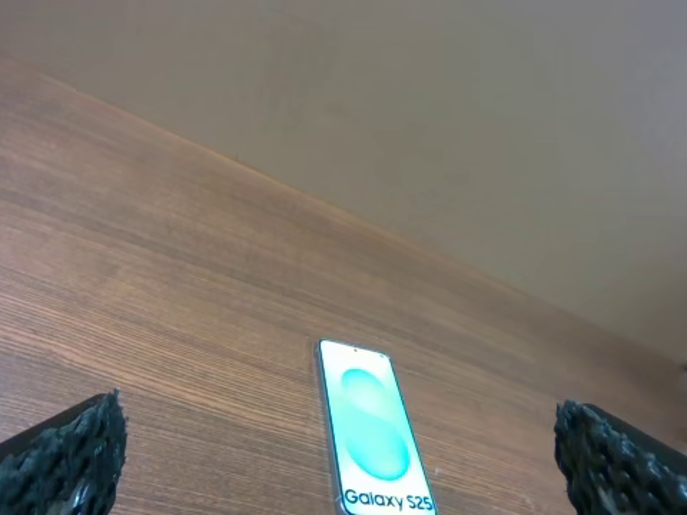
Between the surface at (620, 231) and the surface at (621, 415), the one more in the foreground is the surface at (621, 415).
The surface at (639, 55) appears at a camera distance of 53.3 cm.
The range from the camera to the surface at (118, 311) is 31.6 cm.
